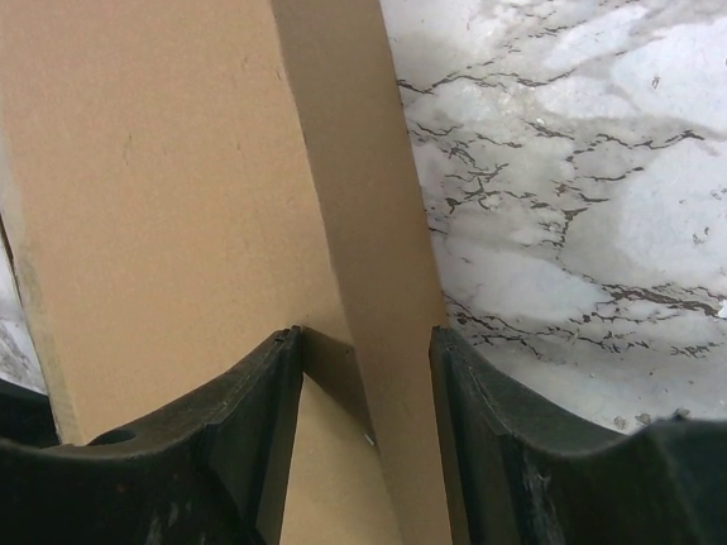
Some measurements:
forward gap from the gripper tips along the approach axis to the box @ (196,139) - 0.05 m
the box @ (196,139) lateral offset from the jaws - 0.05 m to the left
